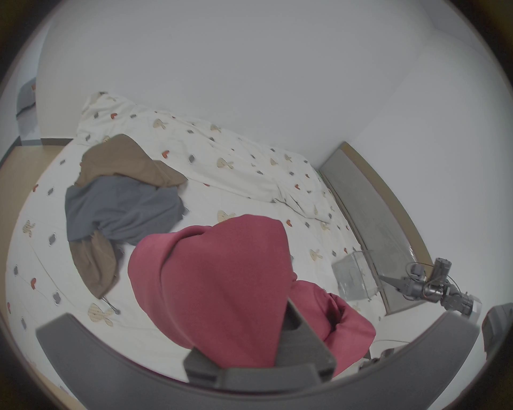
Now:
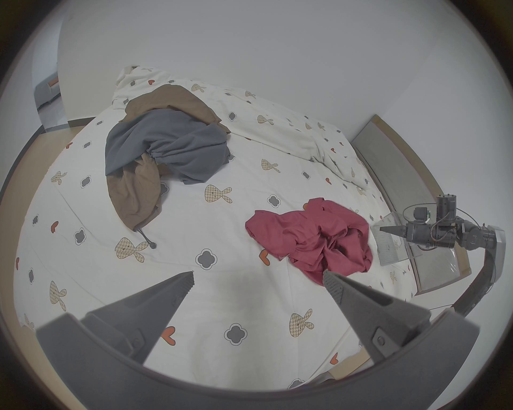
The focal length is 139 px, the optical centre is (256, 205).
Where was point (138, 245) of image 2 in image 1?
[106, 311]
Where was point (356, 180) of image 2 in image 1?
[319, 216]
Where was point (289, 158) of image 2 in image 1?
[249, 204]
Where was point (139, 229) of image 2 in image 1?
[104, 297]
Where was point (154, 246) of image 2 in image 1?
[118, 312]
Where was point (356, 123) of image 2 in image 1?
[324, 151]
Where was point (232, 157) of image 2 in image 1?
[186, 212]
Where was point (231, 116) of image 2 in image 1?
[190, 159]
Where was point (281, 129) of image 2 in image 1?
[241, 173]
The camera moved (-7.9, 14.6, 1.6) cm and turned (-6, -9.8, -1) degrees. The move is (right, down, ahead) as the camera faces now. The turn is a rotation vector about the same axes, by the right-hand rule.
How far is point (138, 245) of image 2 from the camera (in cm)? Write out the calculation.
Match in image 1: (106, 311)
Lens distortion: too large to triangulate
Depth by eye: about 24.5 cm
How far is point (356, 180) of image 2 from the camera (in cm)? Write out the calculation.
Match in image 1: (319, 216)
Lens distortion: too large to triangulate
Depth by eye: about 70.3 cm
